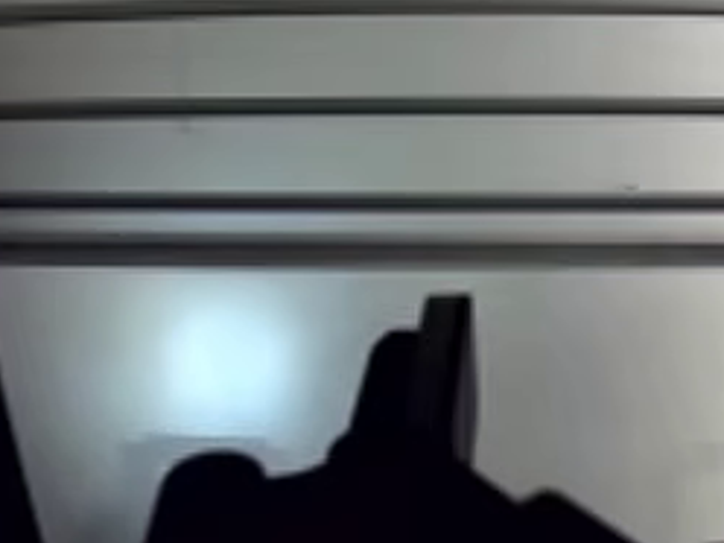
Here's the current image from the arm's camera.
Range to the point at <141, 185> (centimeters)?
Its depth is about 56.6 centimeters.

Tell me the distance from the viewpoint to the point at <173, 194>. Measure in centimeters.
Approximately 56.7 centimeters.

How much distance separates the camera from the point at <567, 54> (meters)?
0.512 meters.

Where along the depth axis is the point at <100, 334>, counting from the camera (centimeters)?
That's 59.4 centimeters.

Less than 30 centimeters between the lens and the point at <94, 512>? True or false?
False.

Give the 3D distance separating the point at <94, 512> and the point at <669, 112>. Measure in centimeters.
roughly 40.1 centimeters

